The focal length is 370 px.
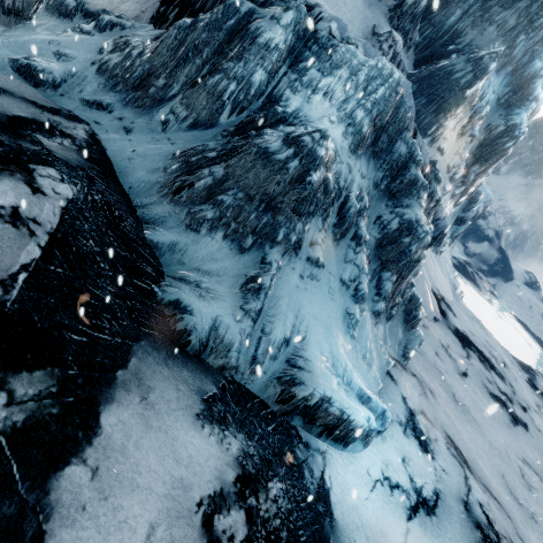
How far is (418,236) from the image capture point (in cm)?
999

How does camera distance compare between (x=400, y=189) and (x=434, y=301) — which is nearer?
(x=400, y=189)

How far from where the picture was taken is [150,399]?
438 centimetres

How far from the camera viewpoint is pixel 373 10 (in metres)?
18.3

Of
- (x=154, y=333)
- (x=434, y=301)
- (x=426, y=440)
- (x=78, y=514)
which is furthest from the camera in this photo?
(x=434, y=301)

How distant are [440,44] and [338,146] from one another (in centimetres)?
1769

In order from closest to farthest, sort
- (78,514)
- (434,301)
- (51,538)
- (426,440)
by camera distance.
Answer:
(51,538)
(78,514)
(426,440)
(434,301)

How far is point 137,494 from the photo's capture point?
11.8 feet

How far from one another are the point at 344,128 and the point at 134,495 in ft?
28.1

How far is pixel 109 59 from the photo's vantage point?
27.9ft

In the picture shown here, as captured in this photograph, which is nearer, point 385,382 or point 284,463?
point 284,463

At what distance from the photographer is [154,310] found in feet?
17.7

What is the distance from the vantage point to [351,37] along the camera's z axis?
9441 mm

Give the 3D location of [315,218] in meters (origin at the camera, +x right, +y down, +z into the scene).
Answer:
(0.96, -1.17, 8.25)

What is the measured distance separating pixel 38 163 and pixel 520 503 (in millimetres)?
14097

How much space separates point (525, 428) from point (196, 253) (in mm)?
16204

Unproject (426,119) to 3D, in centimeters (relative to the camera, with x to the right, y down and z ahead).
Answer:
(824, -814, 2036)

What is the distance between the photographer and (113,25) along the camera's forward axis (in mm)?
8971

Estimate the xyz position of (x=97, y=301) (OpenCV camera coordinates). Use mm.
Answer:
(-2162, 383, 4447)

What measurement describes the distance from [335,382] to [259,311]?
6.54ft

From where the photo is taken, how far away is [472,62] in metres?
19.5

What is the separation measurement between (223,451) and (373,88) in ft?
28.9

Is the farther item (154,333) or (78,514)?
(154,333)
